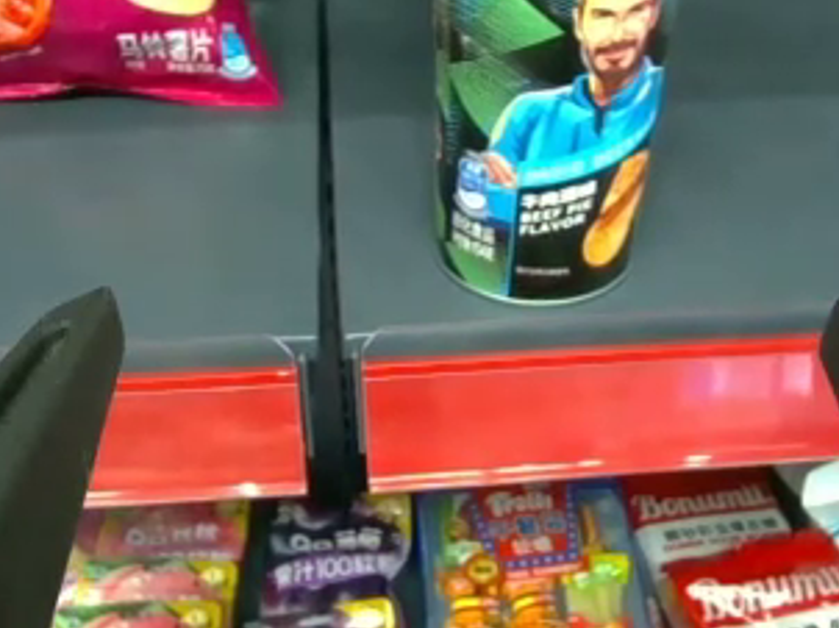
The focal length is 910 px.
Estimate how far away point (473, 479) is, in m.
0.274
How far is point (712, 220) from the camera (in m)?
0.315
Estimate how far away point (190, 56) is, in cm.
36.5
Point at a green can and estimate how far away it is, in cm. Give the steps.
Location: (565, 76)
Edge pixels: (437, 77), (665, 77)
Span in the image = 665 - 437 = 228 px
Actual span: about 6.1 cm
Depth = focal length * actual span / span in the image = 910 * 6.1 / 228 = 24.3 cm
